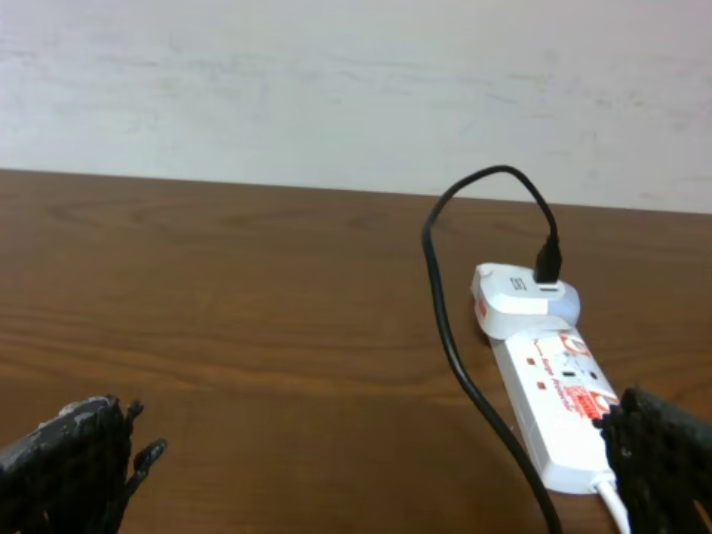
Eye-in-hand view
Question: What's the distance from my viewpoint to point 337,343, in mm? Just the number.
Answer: 373

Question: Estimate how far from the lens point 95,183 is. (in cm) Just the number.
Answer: 59.8

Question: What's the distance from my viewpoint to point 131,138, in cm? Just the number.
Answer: 59.0

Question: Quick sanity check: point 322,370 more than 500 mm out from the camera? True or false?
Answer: false

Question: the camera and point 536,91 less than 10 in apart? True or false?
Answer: false

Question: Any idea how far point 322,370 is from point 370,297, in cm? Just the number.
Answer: 10.1

